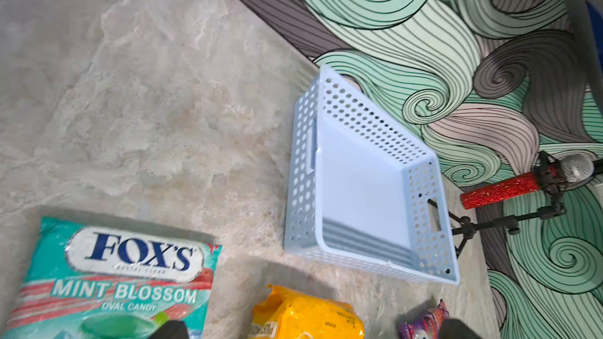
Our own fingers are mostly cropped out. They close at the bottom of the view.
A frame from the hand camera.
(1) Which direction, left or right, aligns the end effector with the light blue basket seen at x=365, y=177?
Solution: Right.
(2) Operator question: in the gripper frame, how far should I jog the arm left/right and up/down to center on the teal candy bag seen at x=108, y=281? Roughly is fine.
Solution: Left by 0.16 m / down by 0.07 m.
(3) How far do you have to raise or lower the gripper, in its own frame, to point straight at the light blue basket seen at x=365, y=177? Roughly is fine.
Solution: Down by 0.13 m.
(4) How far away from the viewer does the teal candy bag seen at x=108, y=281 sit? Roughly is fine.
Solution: 0.20 m.
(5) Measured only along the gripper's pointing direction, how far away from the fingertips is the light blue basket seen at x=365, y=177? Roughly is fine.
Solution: 0.39 m.
